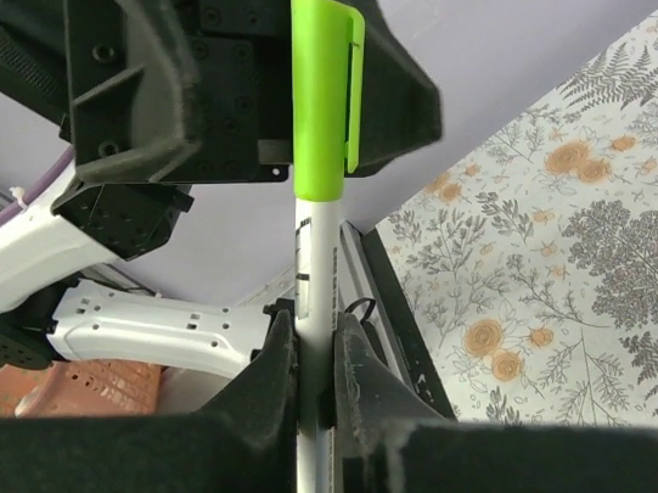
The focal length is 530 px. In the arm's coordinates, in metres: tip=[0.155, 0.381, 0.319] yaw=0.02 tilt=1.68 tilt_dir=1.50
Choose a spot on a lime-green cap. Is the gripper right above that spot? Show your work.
Lime-green cap: at (329, 32)
Going straight down, the gripper lands: below the image
Gap right in the image ~ 0.052 m
Gap up in the image ~ 0.003 m
Image right, in the arm's axes = (cos(yaw), sin(yaw)) = (cos(0.02), sin(0.02)) = (1.000, 0.020)
Image up, in the arm's axes = (-sin(yaw), cos(yaw)) = (-0.020, 1.000)
Move = gap right * image right + gap up * image up = 0.052 * (1.000, 0.020) + 0.003 * (-0.020, 1.000) = (0.052, 0.004) m
Target = tip + move = (0.155, 0.381) + (0.052, 0.004) = (0.207, 0.385) m
Distance to move = sqrt(0.052**2 + 0.004**2) = 0.052 m
Lined up (within 0.02 m)? 0.052 >= 0.02, so no
